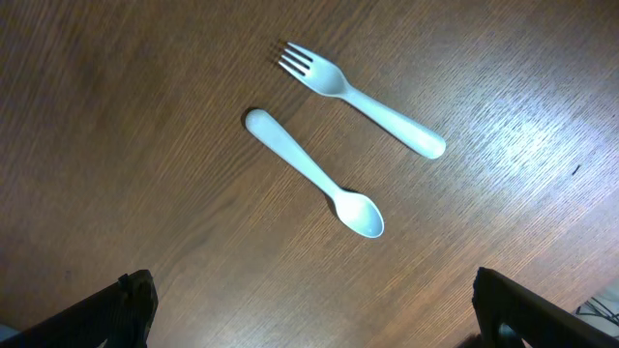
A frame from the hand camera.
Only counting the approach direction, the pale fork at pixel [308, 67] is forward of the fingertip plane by 19.0 centimetres.
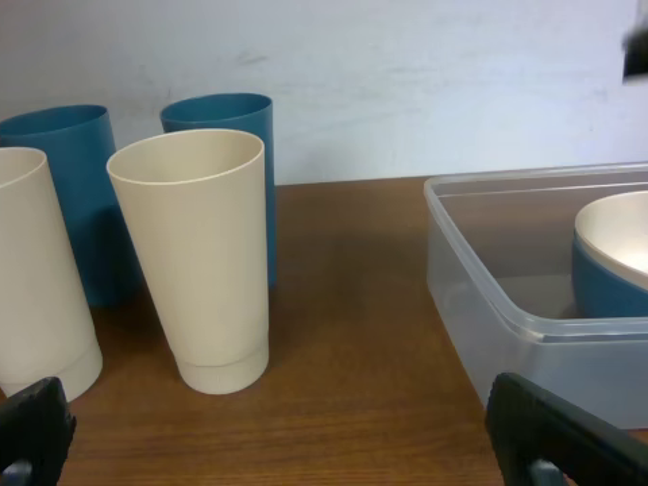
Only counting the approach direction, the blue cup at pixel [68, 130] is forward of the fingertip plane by 25.7 centimetres.
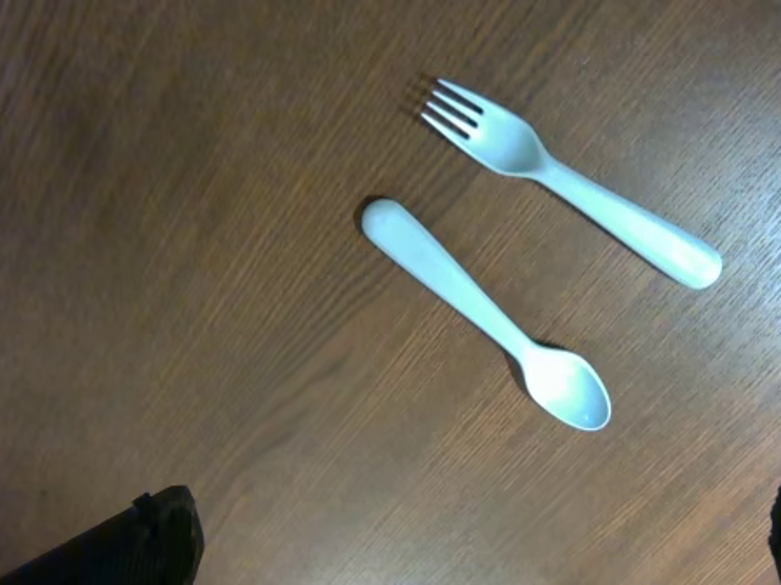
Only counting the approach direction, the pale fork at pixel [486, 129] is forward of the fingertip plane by 18.9 centimetres.
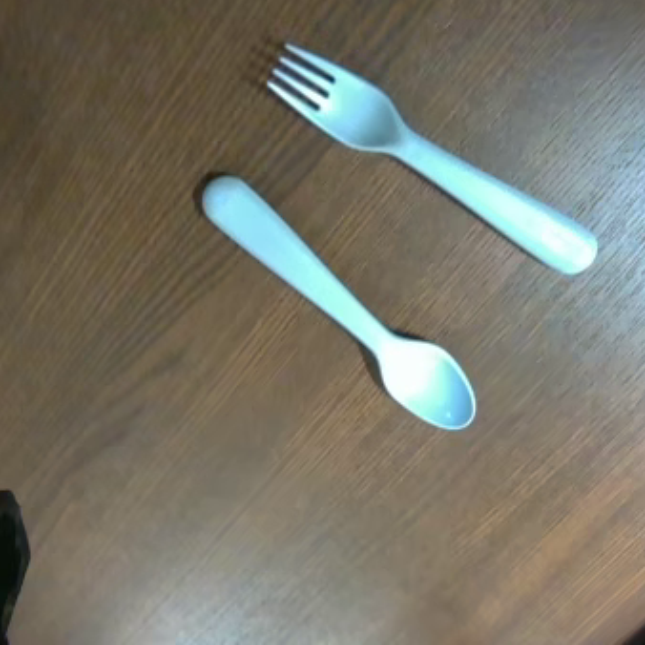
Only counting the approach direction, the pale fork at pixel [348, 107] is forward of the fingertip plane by 18.9 centimetres.
